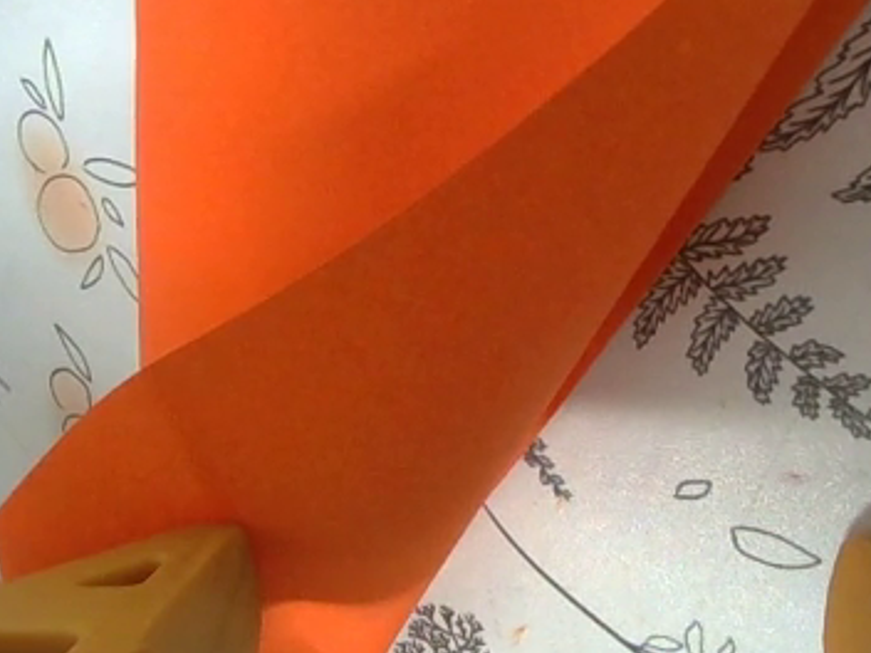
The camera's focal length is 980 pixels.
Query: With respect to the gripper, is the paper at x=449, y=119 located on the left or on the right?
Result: Left
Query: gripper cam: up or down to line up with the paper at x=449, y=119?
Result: Up
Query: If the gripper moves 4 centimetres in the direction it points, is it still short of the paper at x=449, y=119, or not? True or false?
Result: False
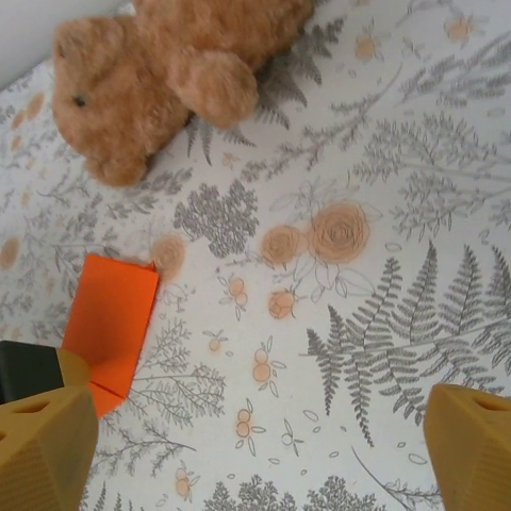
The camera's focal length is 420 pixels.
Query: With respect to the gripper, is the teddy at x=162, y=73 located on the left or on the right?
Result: Left
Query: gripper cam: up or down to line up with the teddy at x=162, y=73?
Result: Up
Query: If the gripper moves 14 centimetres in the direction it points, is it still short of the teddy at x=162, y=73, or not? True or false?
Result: True
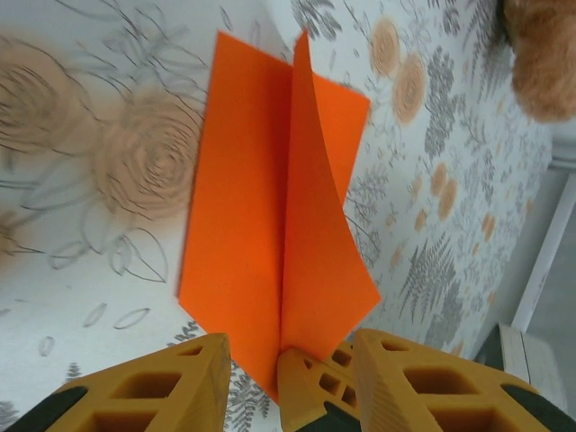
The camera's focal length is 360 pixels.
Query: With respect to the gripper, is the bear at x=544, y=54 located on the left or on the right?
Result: Right
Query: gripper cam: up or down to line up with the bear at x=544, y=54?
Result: Up
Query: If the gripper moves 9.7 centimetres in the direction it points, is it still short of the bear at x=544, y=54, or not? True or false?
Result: True
